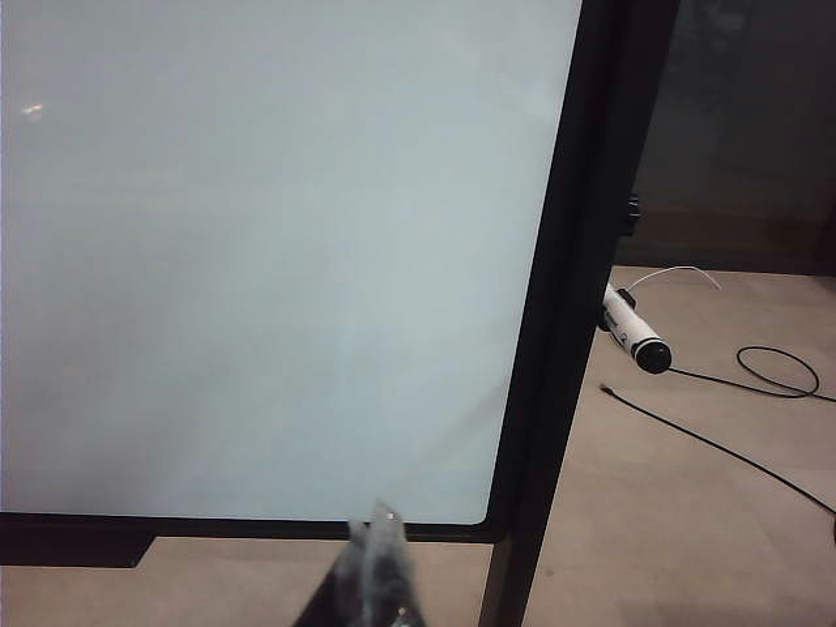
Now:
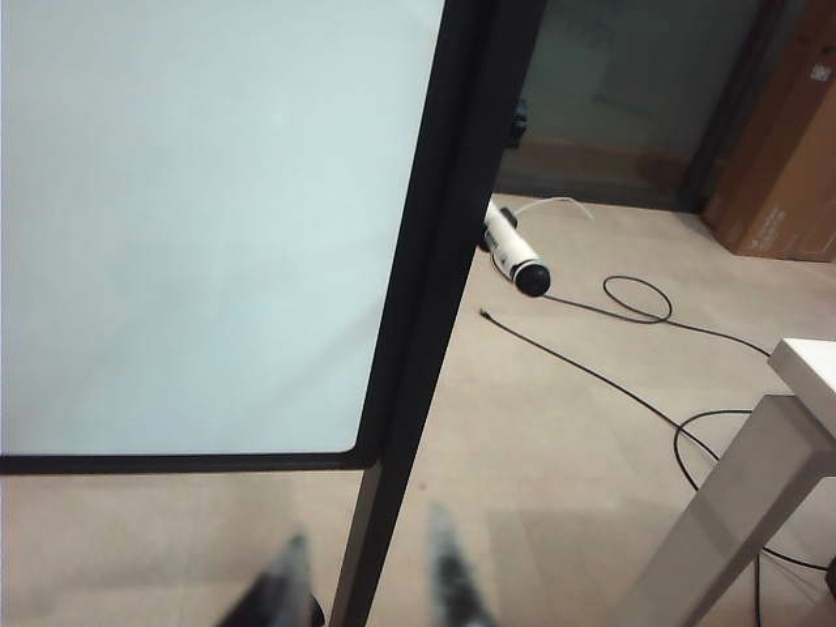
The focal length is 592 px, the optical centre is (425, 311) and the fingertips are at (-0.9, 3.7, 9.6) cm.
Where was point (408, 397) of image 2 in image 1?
[536, 471]
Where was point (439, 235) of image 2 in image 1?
[561, 318]
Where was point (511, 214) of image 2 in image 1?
[629, 294]
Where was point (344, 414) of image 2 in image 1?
[472, 488]
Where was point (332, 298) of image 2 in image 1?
[461, 378]
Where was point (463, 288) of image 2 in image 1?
[585, 364]
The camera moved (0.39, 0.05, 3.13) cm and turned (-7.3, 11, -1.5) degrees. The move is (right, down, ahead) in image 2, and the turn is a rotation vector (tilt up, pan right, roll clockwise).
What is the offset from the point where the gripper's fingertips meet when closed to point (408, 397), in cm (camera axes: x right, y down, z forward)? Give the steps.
Same point in image 1: (536, 471)
Lens distortion: small
Corrected for the turn = (536, 471) rotated by (7.3, -11, 1.5) degrees = (417, 391)
Disparity in x = 417 - 408 = 9 px, too small to triangulate
Estimated depth ≈ 33.7 cm
Right of the camera = (x - centre x) * depth / focal length = (408 - 425) * 33.7 / 592 = -1.0 cm
Down from the camera = (y - centre y) * depth / focal length = (397 - 311) * 33.7 / 592 = 4.9 cm
Offset = (right, down, depth) - fingertips = (-1.0, 4.9, 33.7) - (-0.9, 3.7, 9.6) = (-0.1, 1.2, 24.1) cm
Between the fingers? no
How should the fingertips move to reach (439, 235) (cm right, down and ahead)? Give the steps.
Same point in image 1: (561, 318)
Lens distortion: small, but the point shifts too little to triangulate reliably
Estimated depth ≈ 27.9 cm
Right of the camera = (x - centre x) * depth / focal length = (439 - 425) * 27.9 / 592 = 0.7 cm
Down from the camera = (y - centre y) * depth / focal length = (235 - 311) * 27.9 / 592 = -3.6 cm
Offset = (right, down, depth) - fingertips = (0.7, -3.6, 27.9) - (-0.9, 3.7, 9.6) = (1.6, -7.3, 18.3) cm
Between the fingers? no
